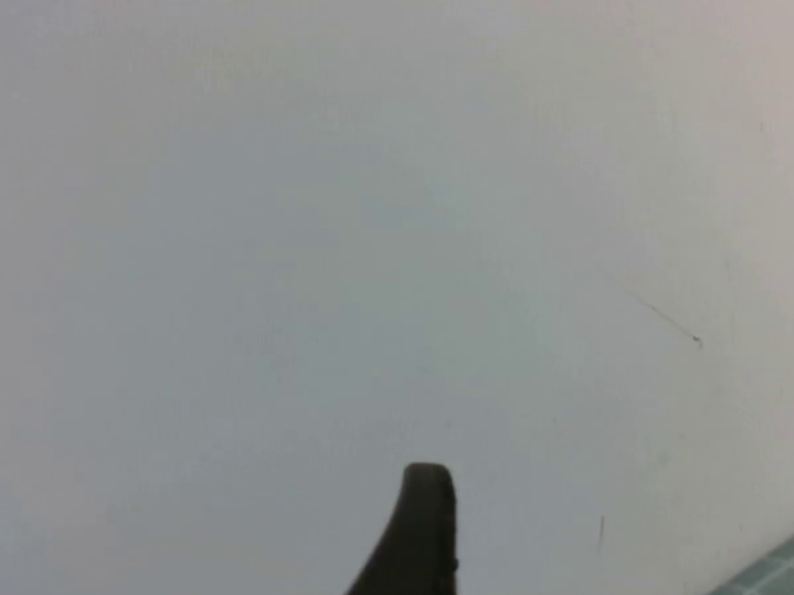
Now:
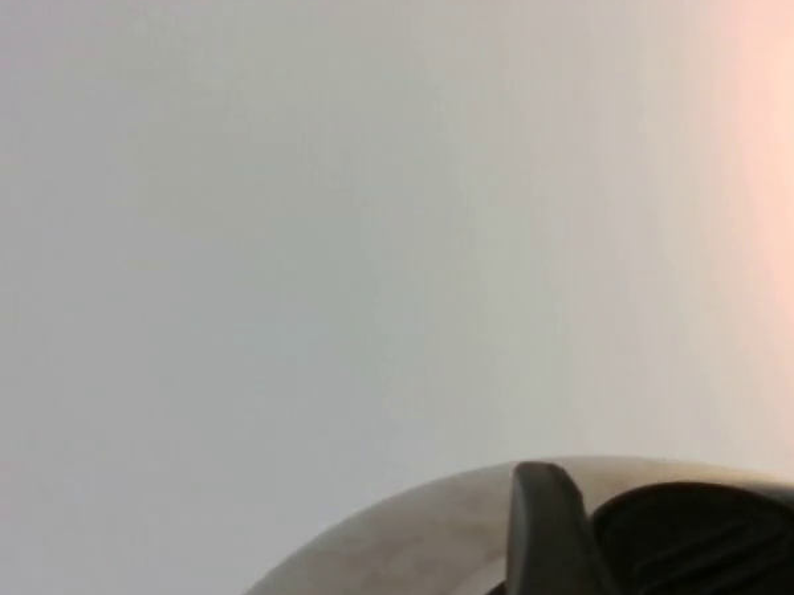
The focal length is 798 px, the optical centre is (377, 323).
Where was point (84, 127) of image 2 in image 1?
out of view
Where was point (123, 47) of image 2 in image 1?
out of view
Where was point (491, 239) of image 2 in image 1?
out of view
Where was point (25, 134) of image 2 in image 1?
out of view
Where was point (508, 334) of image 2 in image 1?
out of view
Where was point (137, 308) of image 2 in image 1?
out of view
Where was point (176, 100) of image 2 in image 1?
out of view
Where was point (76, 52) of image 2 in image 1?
out of view
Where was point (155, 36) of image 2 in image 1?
out of view
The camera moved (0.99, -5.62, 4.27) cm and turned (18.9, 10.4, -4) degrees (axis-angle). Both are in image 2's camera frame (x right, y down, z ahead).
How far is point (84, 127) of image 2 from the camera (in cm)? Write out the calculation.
In image 1: out of view, so can't triangulate
Depth ≈ 32.6 cm
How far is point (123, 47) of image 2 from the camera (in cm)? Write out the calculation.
In image 1: out of view, so can't triangulate
Depth ≈ 32.6 cm
